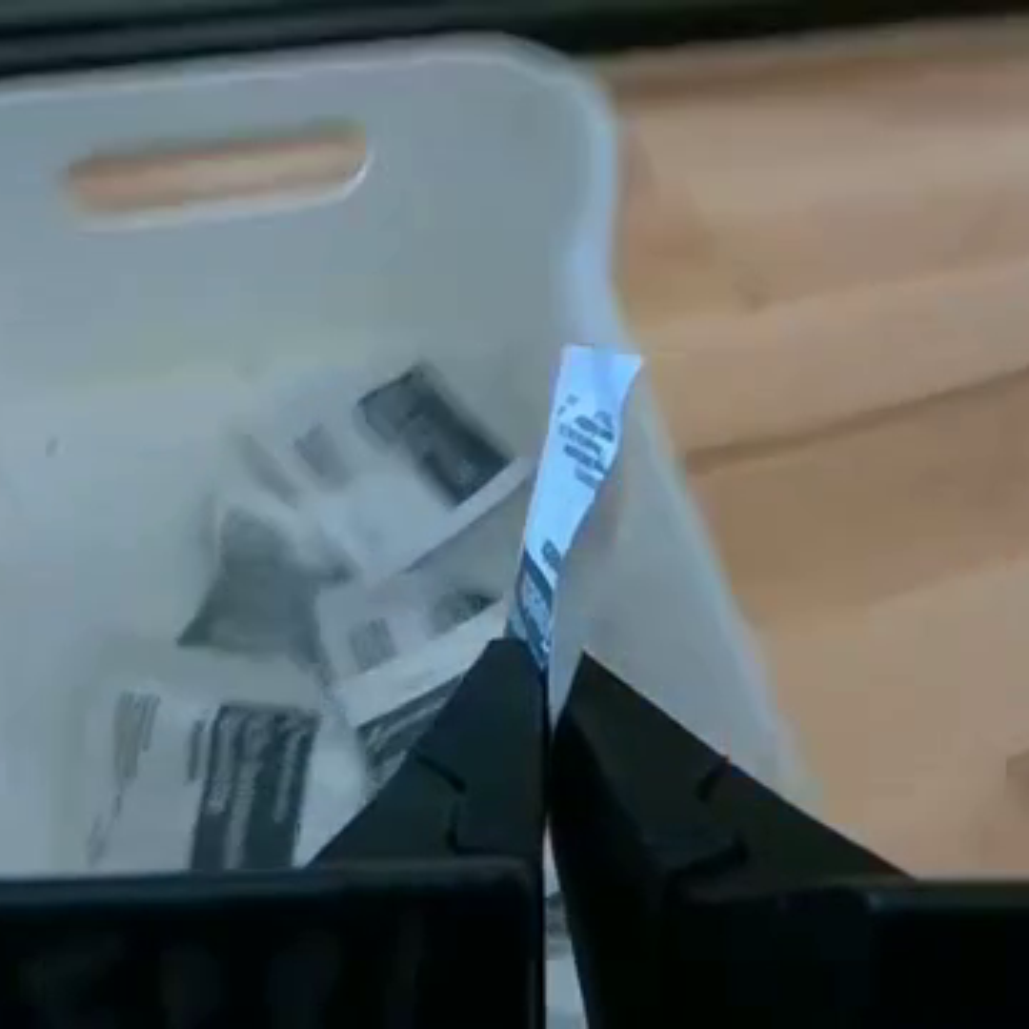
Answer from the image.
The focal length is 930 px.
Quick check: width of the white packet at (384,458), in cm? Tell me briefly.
The real width of the white packet at (384,458) is roughly 5 cm.

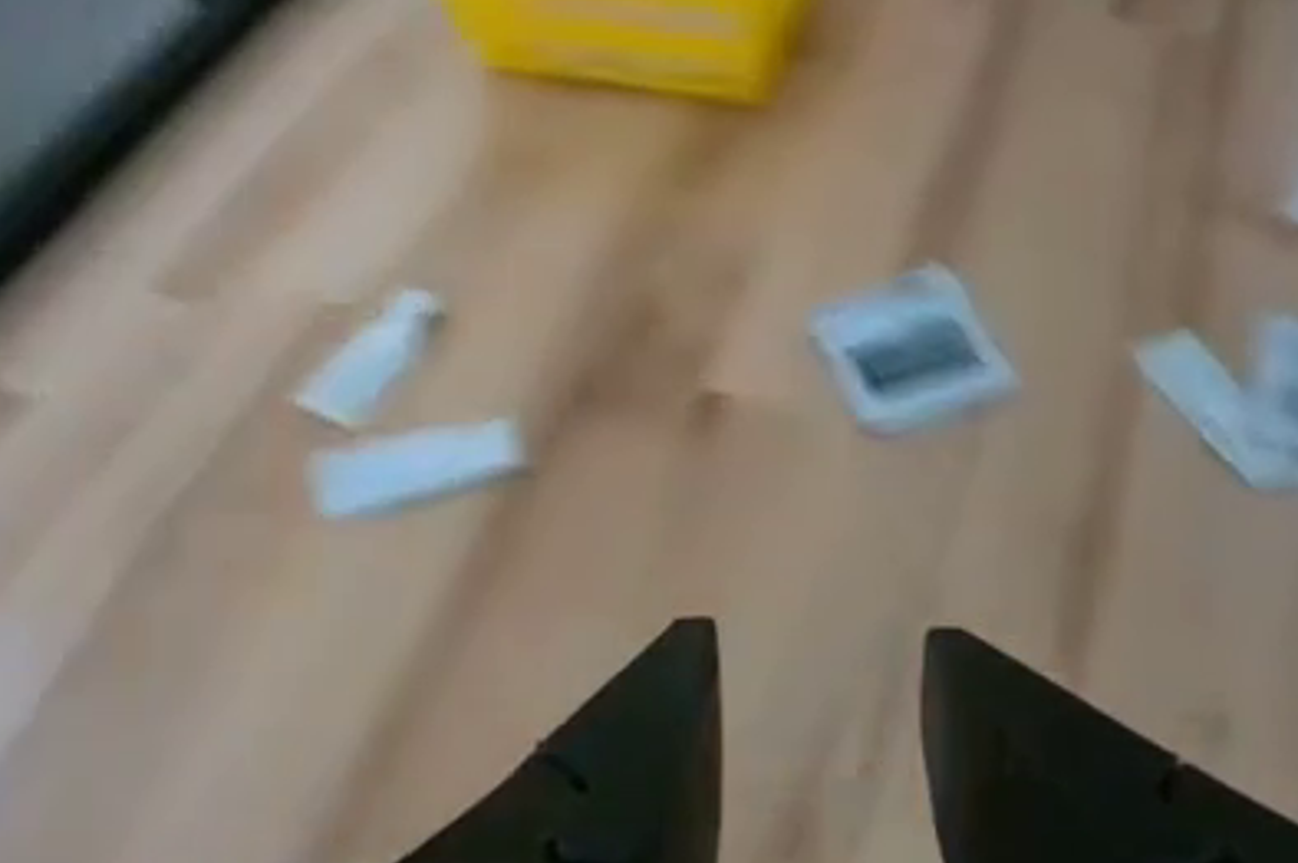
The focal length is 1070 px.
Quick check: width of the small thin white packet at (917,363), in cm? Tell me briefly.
The real width of the small thin white packet at (917,363) is roughly 5 cm.

